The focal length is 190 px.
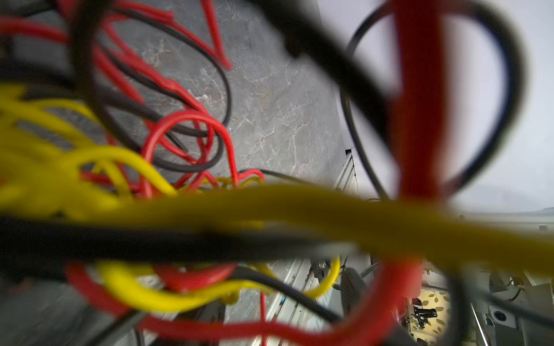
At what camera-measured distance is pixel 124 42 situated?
0.110 m

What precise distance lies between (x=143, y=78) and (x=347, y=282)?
0.150 m

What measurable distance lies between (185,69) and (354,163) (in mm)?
584

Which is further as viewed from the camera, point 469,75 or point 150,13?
point 469,75

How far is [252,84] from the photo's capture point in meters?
0.210

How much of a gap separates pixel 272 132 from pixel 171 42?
0.414 feet

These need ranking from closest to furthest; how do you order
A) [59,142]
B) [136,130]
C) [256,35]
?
[59,142] < [136,130] < [256,35]

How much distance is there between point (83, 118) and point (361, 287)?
14.4cm

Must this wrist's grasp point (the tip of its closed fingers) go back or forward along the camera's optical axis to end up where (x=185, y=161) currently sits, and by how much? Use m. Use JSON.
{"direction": "forward", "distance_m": 0.041}

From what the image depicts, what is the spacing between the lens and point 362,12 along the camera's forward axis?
0.462 meters

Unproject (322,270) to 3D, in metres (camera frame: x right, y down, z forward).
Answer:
(0.065, 0.145, 0.303)

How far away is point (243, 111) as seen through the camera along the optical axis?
194mm

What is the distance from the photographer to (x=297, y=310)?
0.810 feet

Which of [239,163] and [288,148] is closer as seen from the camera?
[239,163]

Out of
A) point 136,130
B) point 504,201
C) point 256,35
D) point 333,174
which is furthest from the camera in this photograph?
point 504,201

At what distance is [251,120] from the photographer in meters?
0.202

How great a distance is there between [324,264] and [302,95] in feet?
0.846

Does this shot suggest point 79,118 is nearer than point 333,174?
Yes

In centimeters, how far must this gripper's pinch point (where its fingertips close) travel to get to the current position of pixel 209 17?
19.3

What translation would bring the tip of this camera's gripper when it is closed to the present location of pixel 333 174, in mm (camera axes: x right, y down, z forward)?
(116, -41, 336)

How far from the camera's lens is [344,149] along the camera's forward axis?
0.542m

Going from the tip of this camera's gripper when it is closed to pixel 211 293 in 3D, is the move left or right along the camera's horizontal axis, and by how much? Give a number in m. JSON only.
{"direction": "left", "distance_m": 0.019}

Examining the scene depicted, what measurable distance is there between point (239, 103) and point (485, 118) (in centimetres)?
58.0

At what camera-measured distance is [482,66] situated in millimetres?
426

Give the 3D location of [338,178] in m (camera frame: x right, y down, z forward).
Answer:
(0.139, 0.017, 0.468)

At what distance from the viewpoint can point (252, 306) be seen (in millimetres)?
177

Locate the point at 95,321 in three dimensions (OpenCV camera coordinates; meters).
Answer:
(-0.085, 0.065, 0.090)
